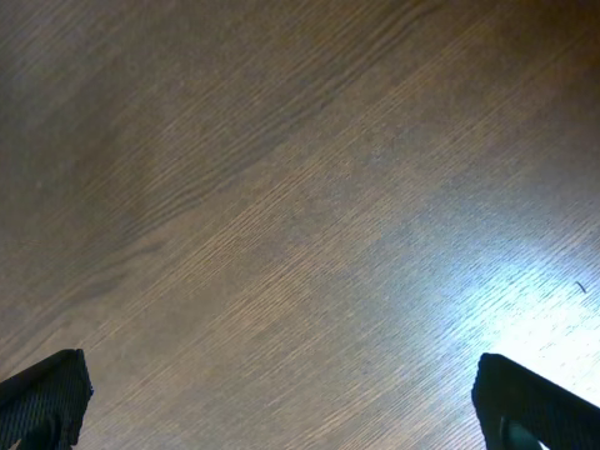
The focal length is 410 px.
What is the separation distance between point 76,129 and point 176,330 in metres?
0.172

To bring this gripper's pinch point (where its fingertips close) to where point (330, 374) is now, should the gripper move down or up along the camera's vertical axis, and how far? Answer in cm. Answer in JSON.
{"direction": "down", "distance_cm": 7.7}

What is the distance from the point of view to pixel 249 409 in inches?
12.06

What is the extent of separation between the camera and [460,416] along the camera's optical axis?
30.6cm

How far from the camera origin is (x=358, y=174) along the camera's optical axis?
0.301m

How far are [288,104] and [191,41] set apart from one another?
0.087 metres

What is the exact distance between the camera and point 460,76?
29.9cm

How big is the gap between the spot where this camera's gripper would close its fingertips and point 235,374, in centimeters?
22.9

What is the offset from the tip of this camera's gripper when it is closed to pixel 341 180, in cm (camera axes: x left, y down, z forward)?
(-3.6, -6.7, 20.6)

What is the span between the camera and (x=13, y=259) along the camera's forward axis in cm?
30.3

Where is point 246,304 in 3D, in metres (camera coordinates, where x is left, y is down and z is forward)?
(0.040, 0.060, 0.304)

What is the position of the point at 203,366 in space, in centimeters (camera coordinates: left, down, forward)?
(7.4, 10.8, 30.5)

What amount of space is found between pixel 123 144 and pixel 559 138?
1.053ft

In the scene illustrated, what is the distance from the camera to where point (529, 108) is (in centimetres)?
29.9

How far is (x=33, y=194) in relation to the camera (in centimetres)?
30.2

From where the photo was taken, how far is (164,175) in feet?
0.989

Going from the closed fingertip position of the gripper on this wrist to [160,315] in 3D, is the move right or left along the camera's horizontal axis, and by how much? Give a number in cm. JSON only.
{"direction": "left", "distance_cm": 10.1}

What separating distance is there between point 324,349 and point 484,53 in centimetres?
24.6

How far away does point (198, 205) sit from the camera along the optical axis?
302 mm

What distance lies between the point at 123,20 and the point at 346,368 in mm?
312

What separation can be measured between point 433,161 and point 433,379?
160 millimetres

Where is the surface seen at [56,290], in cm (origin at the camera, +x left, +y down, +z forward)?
(18.9, 5.1, 30.4)
